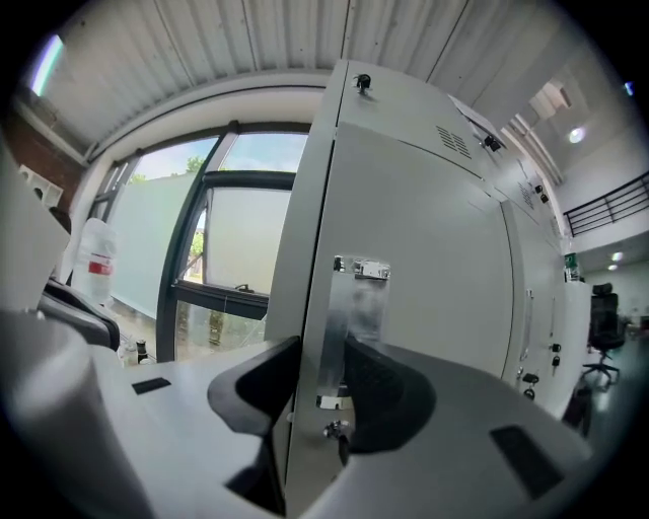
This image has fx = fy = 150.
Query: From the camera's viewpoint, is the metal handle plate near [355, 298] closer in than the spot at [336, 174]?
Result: yes
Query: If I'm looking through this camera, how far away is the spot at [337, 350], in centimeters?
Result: 9.8cm
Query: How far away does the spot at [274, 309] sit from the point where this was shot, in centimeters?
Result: 11.3cm
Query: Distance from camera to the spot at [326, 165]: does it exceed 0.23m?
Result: no
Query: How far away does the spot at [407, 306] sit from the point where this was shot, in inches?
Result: 4.2in
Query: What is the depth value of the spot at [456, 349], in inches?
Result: 4.2in
